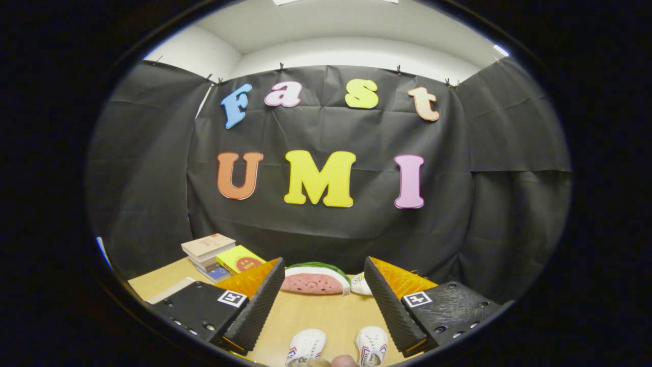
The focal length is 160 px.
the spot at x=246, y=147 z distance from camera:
87.8 cm
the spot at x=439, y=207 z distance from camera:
75.0 cm
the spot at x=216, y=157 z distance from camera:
89.7 cm
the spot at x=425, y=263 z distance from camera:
73.7 cm
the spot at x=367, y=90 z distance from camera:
81.3 cm
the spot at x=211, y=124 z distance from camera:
89.7 cm
